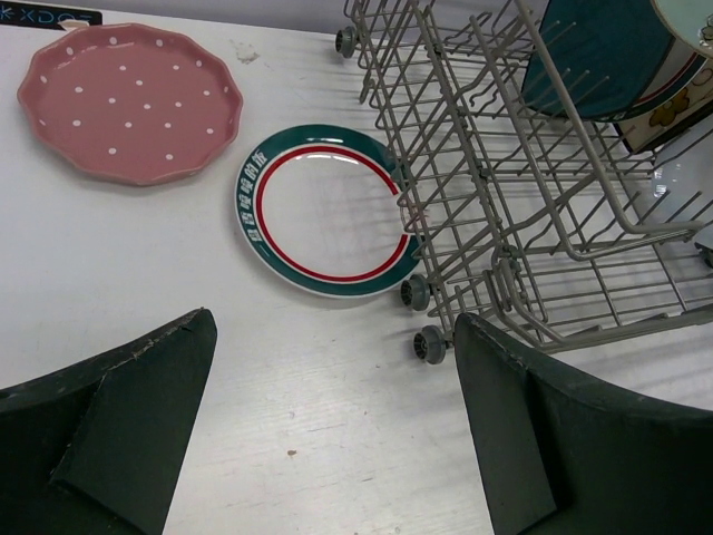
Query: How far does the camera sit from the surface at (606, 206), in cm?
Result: I'd say 57.2 cm.
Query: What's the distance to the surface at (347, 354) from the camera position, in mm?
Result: Estimated at 398 mm.
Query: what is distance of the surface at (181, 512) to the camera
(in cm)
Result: 31.4 cm or so.
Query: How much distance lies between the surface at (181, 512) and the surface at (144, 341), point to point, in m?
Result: Around 0.266 m, point to point.
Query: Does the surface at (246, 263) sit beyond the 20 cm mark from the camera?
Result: yes
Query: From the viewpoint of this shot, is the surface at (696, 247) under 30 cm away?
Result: no
